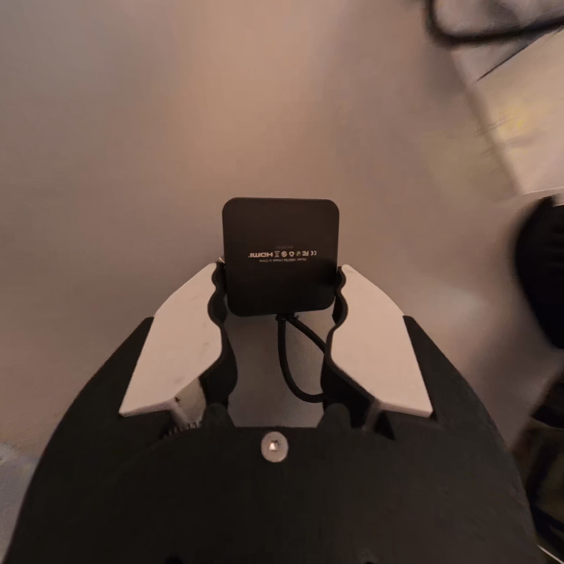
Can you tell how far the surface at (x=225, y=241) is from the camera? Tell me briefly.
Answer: Close to 11.5 centimeters.
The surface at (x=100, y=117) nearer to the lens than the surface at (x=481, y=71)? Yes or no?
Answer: Yes
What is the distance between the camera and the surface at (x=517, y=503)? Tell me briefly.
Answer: 4.5 centimeters.
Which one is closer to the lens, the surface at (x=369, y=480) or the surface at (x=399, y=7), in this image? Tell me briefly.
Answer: The surface at (x=369, y=480) is closer to the camera.
